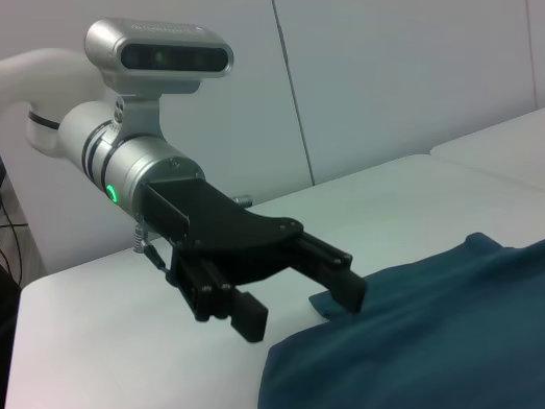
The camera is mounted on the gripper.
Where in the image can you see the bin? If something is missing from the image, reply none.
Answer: none
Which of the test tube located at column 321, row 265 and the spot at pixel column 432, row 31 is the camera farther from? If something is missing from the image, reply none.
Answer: none
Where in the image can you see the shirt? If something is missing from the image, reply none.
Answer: column 452, row 365
